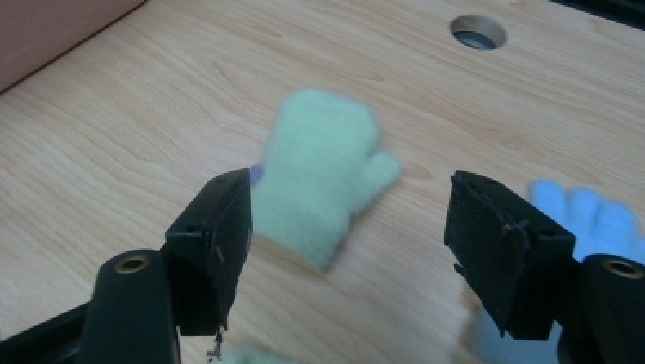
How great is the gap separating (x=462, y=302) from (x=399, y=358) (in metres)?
0.05

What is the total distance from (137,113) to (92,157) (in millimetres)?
44

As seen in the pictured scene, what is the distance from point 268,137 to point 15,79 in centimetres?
20.0

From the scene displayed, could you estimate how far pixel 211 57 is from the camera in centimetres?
28.6

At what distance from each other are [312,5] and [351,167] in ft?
0.64

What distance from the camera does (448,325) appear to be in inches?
7.33

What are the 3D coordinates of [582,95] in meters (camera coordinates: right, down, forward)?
(0.201, -0.067, 0.277)

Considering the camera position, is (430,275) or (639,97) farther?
(639,97)

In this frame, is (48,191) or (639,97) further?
(639,97)

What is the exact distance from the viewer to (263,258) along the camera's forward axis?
0.20 m

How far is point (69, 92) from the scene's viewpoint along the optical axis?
0.26m

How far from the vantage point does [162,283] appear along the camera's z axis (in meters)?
0.06

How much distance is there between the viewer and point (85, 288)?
0.620ft

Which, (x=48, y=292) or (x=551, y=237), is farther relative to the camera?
(x=48, y=292)

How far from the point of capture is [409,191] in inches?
8.93

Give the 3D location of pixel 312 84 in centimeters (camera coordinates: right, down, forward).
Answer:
(-0.8, -7.6, 27.4)

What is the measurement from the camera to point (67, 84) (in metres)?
0.27

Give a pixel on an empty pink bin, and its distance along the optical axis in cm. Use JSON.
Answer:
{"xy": [43, 17], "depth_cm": 25.3}
